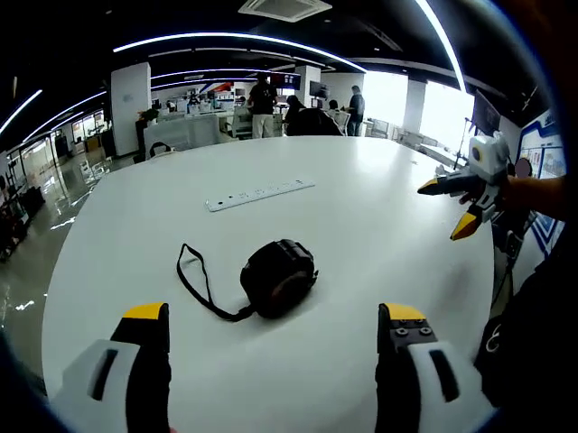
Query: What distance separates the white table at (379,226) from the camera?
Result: 0.390 m.
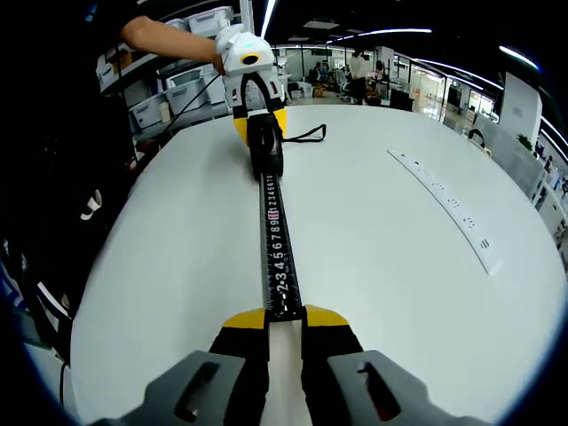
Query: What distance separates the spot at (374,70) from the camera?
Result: 3.319 m.
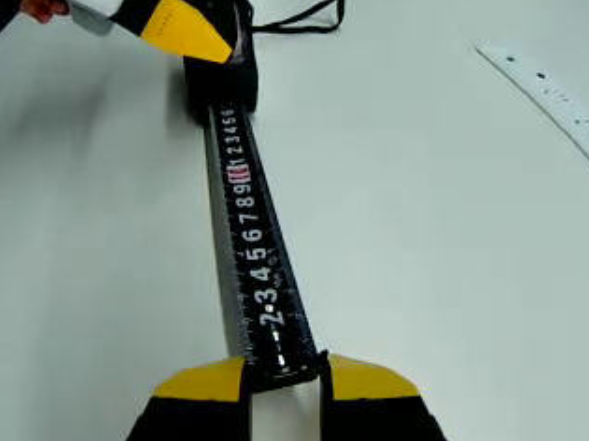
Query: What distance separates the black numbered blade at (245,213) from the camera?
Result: 0.159 m.
